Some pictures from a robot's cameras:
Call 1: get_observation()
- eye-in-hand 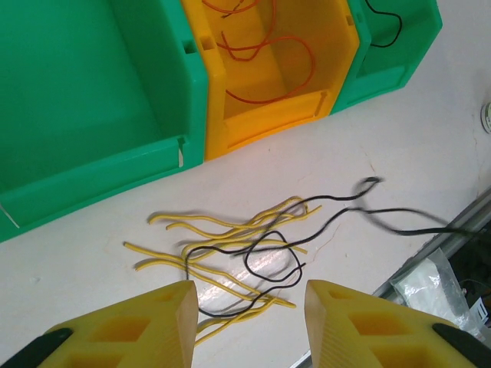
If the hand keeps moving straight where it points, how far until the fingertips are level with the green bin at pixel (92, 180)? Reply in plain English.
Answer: Around 6.9 cm forward.
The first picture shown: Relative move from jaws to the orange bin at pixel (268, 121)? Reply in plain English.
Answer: To get to the orange bin at pixel (268, 121): 1.3 cm right, 2.0 cm up and 13.8 cm forward.
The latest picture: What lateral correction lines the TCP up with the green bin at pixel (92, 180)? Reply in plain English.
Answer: Around 8.1 cm left.
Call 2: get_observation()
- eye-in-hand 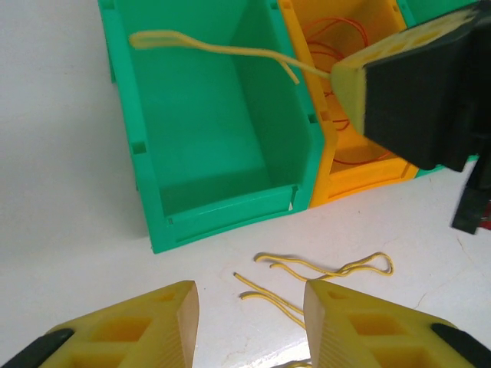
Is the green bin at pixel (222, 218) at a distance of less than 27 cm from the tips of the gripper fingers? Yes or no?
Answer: yes
